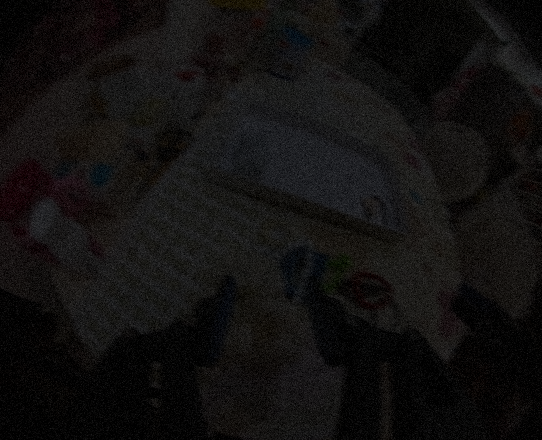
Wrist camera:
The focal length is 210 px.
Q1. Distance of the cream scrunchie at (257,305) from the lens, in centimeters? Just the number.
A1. 18.9

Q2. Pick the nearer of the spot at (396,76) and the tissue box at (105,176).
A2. tissue box at (105,176)

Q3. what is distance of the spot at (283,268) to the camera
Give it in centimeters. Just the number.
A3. 22.6

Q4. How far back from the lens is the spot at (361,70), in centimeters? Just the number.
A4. 231.3

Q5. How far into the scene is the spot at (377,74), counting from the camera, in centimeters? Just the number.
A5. 226.0

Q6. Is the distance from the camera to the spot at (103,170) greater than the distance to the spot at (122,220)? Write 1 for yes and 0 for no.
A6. 0

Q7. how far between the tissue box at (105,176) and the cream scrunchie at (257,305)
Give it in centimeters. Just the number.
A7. 23.4

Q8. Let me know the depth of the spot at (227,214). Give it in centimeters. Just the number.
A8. 26.2

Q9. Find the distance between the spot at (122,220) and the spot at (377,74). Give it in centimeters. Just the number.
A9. 363.2

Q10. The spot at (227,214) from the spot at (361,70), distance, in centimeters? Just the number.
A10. 347.9

